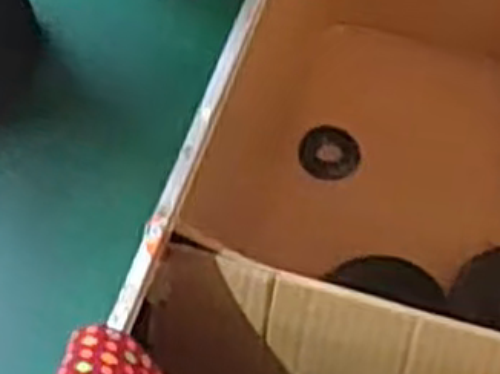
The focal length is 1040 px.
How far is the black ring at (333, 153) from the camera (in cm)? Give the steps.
Edges: (297, 153), (361, 153)
True span ~ 6.5 cm
Apparent span = 361 - 297 = 64 px
Depth = focal length * true span / apparent span = 1040 * 6.5 / 64 = 105.6 cm
